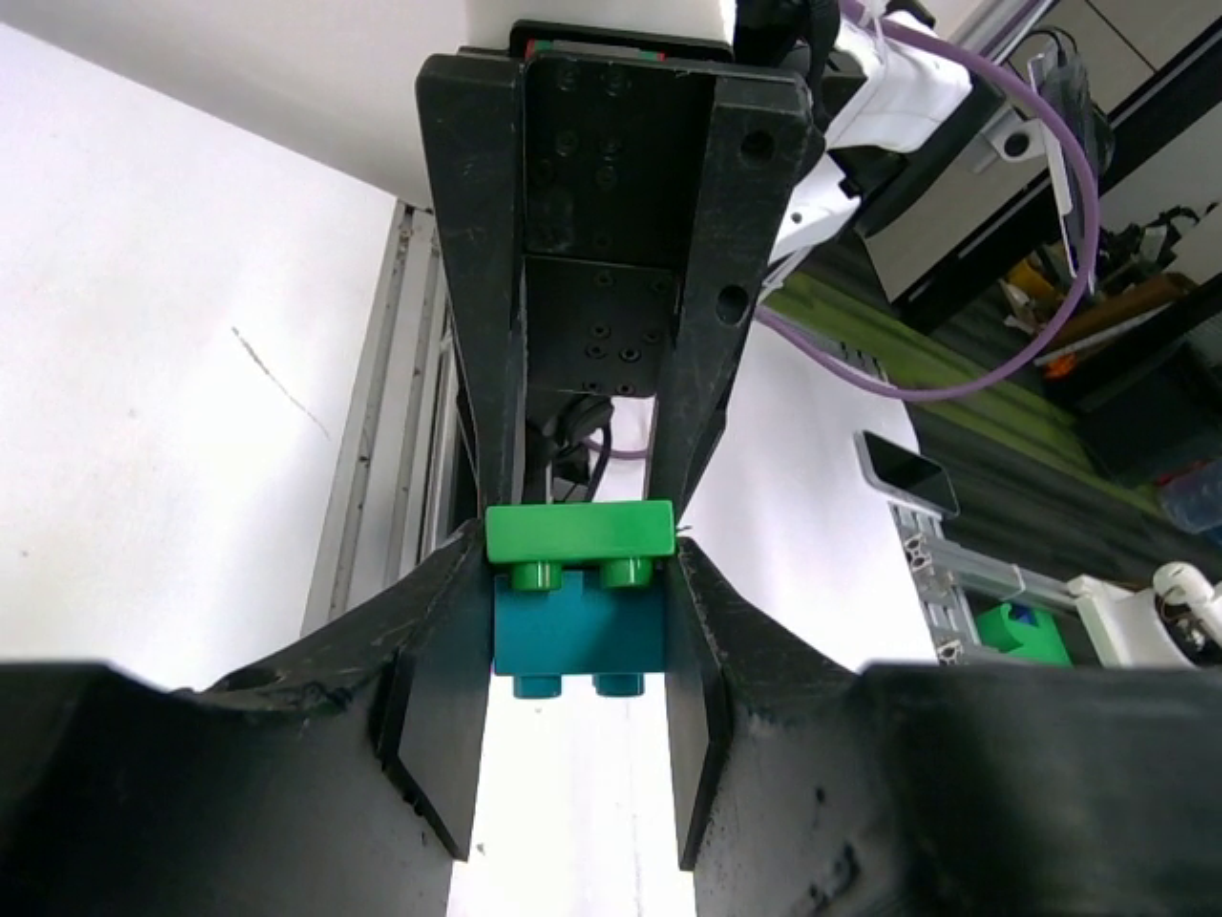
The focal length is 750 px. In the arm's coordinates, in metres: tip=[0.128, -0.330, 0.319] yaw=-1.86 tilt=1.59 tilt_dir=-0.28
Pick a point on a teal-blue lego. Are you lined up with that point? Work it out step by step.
Teal-blue lego: at (579, 629)
Where the gripper would land if it went straight down: (274, 861)
Error right in the picture ≈ -0.002 m
Error up in the picture ≈ -0.020 m (measured parallel to the ground, though from here the point appears above the landing spot)
Picture right, in the arm's axes = (cos(yaw), sin(yaw)) = (cos(-1.86), sin(-1.86)) = (-0.285, -0.958)
Picture up, in the arm's axes = (-sin(yaw), cos(yaw)) = (0.958, -0.285)
Move = error right × picture right + error up × picture up = -0.002 × (-0.285, -0.958) + (-0.020) × (0.958, -0.285) = (-0.019, 0.008) m
Goal = tip + move = (0.128, -0.330) + (-0.019, 0.008) = (0.109, -0.322) m
Distance to move = √((-0.019)² + 0.008²) = 0.021 m
Lined up (within 0.02 m)? 0.021 ≥ 0.02, so no
